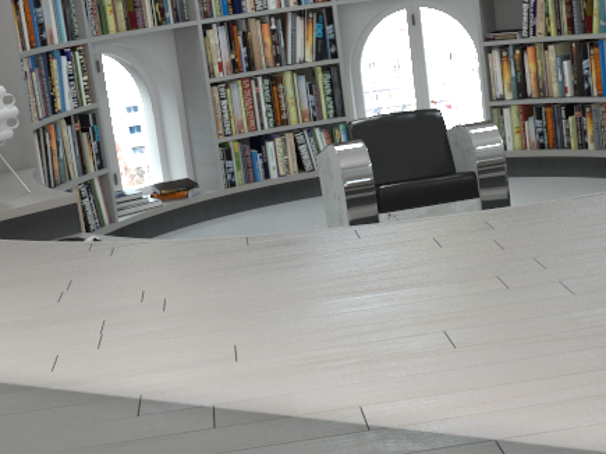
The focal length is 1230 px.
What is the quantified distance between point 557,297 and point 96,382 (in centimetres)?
109

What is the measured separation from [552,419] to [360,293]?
41.2 inches

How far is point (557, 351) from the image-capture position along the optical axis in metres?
2.56

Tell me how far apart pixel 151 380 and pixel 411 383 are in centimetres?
60

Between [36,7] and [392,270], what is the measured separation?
13.3ft

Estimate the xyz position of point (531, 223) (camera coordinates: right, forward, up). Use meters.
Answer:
(0.69, 3.72, 0.01)

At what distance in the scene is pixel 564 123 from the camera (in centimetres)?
790

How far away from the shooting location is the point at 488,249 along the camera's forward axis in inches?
137

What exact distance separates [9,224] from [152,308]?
6.78 feet

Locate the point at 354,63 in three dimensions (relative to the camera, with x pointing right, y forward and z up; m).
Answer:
(0.36, 8.68, 1.15)

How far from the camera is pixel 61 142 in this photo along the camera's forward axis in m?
7.00

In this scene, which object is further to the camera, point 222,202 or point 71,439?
point 222,202

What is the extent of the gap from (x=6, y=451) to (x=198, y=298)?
3.36ft

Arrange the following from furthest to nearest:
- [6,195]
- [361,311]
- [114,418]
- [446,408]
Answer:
[6,195] > [361,311] > [114,418] > [446,408]

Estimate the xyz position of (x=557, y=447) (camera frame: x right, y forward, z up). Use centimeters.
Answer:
(43, 209, -37)

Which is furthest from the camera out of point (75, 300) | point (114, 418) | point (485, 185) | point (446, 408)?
point (485, 185)

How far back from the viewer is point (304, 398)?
2476 mm

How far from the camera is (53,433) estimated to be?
2.46 meters

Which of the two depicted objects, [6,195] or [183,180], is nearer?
[6,195]

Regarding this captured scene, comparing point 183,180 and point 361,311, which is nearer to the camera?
point 361,311

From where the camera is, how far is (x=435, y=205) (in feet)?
19.8

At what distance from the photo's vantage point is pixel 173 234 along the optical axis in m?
7.71

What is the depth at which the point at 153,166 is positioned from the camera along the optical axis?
1830 cm
